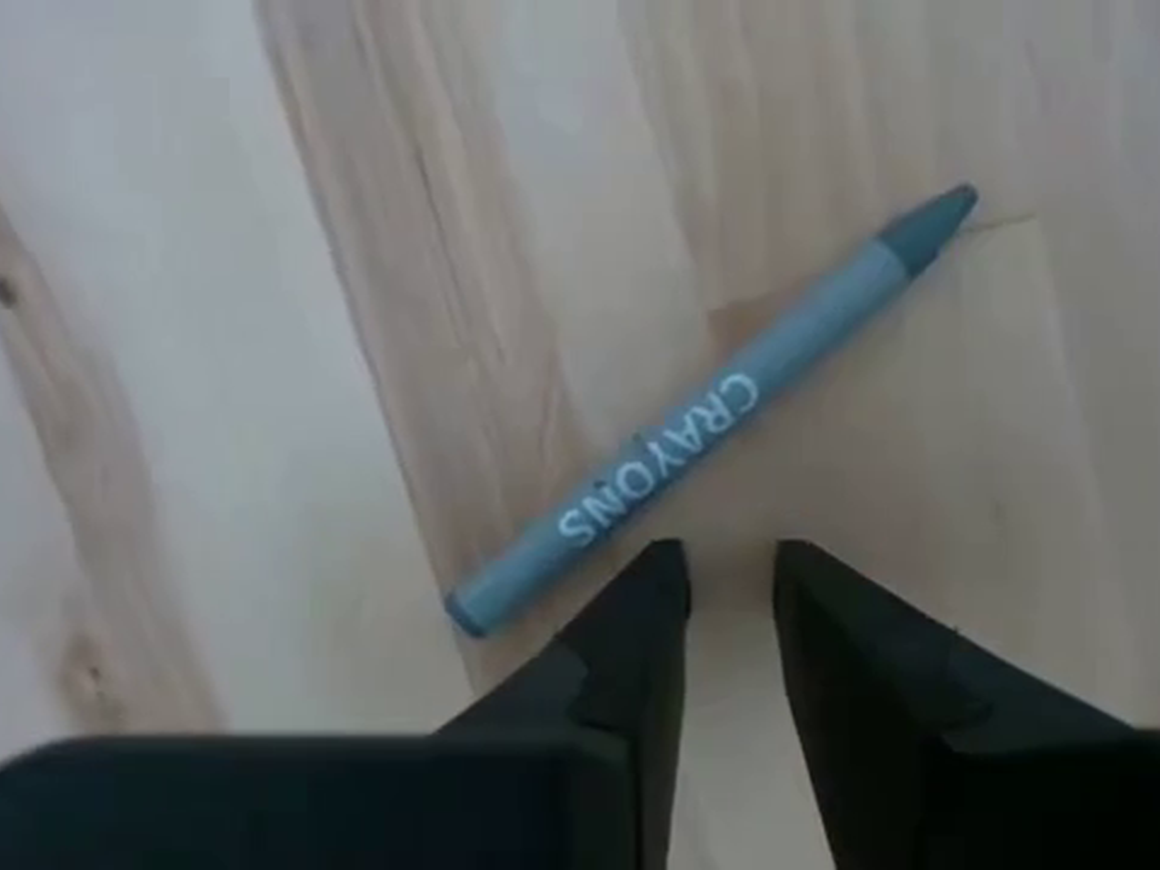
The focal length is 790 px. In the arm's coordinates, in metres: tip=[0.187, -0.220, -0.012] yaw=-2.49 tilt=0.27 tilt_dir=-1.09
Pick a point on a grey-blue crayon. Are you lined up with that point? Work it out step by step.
Grey-blue crayon: pixel (714, 416)
Spot straight below the gripper: (733, 579)
Error right in the image ≈ -0.004 m
Error up in the image ≈ 0.023 m
Image right, in the arm's axes = (cos(yaw), sin(yaw)) = (cos(-2.49), sin(-2.49)) = (-0.795, -0.606)
Image up, in the arm's axes = (-sin(yaw), cos(yaw)) = (0.606, -0.795)
Move = error right × image right + error up × image up = -0.004 × (-0.795, -0.606) + 0.023 × (0.606, -0.795) = (0.017, -0.016) m
New position = tip + move = (0.187, -0.220) + (0.017, -0.016) = (0.204, -0.236) m
Length of the move = √(0.017² + (-0.016)²) = 0.023 m
Lined up (within 0.02 m)? 0.023 ≥ 0.02, so no
